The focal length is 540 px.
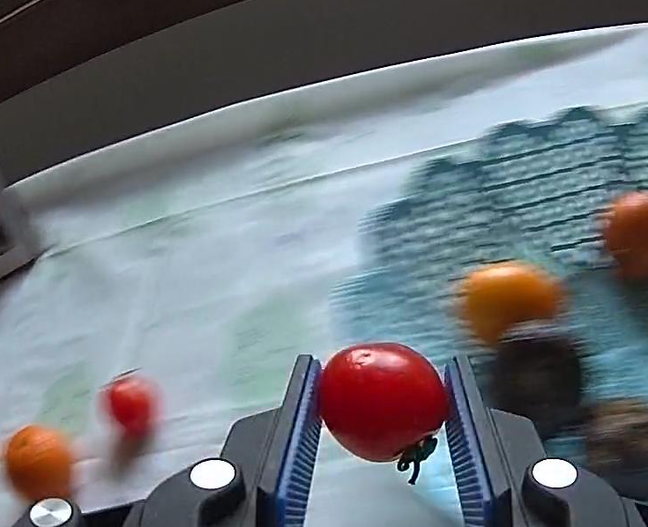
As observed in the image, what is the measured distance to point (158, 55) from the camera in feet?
2.259

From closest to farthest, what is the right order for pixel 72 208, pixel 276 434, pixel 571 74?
1. pixel 276 434
2. pixel 571 74
3. pixel 72 208

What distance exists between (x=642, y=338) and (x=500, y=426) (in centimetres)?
14.5

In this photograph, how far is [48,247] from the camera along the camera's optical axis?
41.0 centimetres

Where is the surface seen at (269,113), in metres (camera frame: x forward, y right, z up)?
(0.428, -0.046, 0.121)

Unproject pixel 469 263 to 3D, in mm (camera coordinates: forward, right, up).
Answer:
(235, 64, 0)

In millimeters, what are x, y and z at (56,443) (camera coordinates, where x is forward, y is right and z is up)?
(224, -127, -85)

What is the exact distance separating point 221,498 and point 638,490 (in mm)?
139

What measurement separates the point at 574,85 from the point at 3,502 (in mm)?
463

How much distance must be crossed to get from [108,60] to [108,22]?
55mm

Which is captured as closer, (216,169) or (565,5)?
(216,169)

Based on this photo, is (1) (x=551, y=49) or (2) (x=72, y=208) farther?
(2) (x=72, y=208)

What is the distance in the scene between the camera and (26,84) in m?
0.700

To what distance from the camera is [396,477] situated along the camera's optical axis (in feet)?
0.635

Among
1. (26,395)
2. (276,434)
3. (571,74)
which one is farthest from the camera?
(571,74)

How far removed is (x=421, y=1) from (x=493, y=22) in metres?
0.105

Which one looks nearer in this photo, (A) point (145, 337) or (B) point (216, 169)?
(A) point (145, 337)

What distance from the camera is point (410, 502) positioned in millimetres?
184

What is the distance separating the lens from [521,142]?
0.795ft

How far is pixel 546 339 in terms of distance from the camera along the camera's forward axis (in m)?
0.171

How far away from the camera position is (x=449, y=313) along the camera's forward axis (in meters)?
0.220

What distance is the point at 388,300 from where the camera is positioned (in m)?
0.201

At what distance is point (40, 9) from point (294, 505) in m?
0.796
